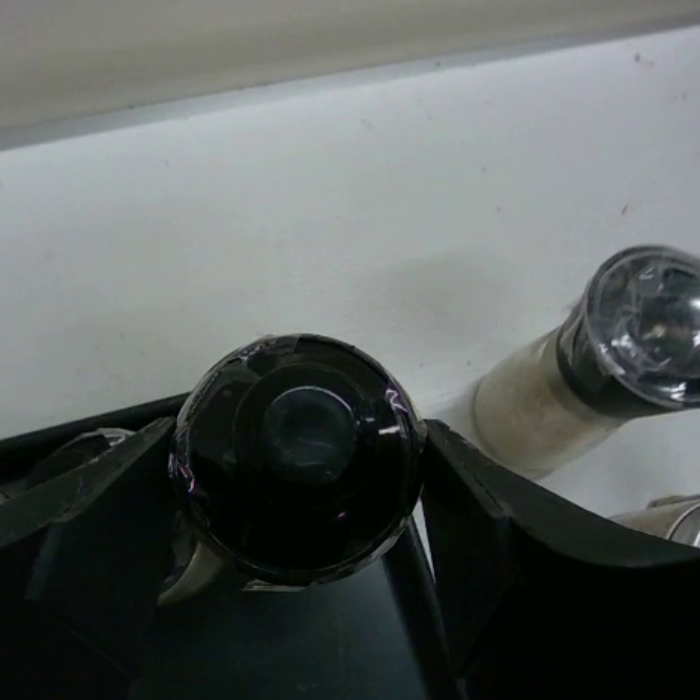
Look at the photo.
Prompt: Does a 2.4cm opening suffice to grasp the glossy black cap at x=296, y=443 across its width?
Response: no

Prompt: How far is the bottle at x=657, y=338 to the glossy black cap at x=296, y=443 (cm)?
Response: Best guess: 14.7cm.

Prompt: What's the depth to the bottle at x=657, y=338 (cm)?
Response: Estimated at 20.2cm.

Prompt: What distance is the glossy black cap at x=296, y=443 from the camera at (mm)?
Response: About 125mm from the camera.

